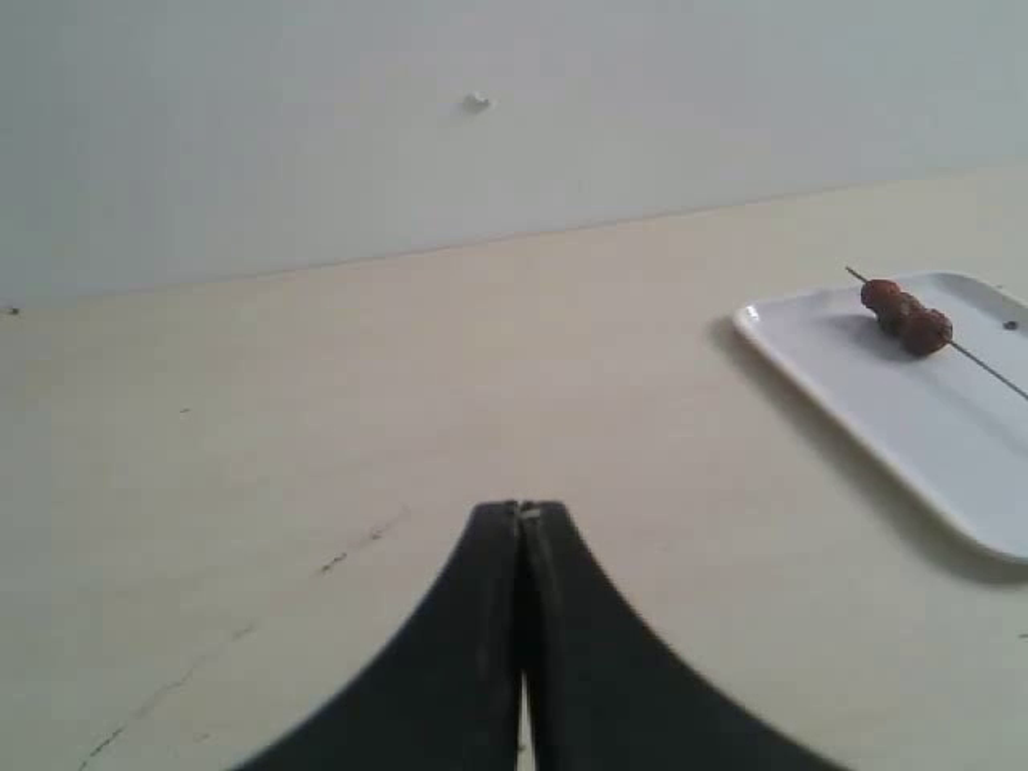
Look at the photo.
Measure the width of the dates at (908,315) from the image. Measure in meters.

approx. 0.029 m

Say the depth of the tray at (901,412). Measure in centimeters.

approx. 44.4 cm

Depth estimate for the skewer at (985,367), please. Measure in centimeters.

approx. 47.1 cm

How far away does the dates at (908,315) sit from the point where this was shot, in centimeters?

approx. 51.6 cm

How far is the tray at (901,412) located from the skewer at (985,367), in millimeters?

approx. 72 mm

